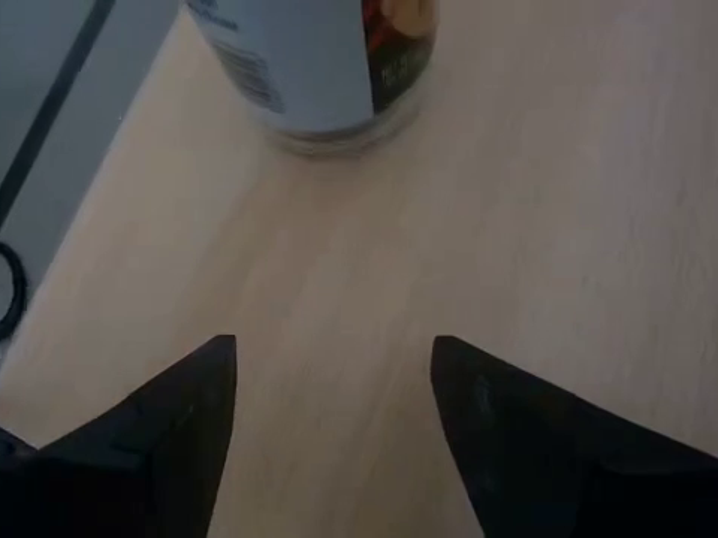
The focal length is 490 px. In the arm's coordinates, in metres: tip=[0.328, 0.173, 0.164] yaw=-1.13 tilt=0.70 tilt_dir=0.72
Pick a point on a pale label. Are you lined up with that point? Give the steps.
Pale label: at (319, 75)
Going straight down, the gripper lands at: (345, 367)
Gap right in the picture ≈ 0.001 m
Gap up in the picture ≈ 0.059 m
Picture right, in the arm's axes = (cos(yaw), sin(yaw)) = (cos(-1.13), sin(-1.13)) = (0.427, -0.904)
Picture up, in the arm's axes = (-sin(yaw), cos(yaw)) = (0.904, 0.427)
Move = gap right · picture right + gap up · picture up = 0.001 · (0.427, -0.904) + 0.059 · (0.904, 0.427) = (0.054, 0.024) m
New position = tip + move = (0.328, 0.173) + (0.054, 0.024) = (0.382, 0.197) m
Distance to move = √(0.054² + 0.024²) = 0.059 m
Lined up (within 0.02 m)? 0.059 ≥ 0.02, so no
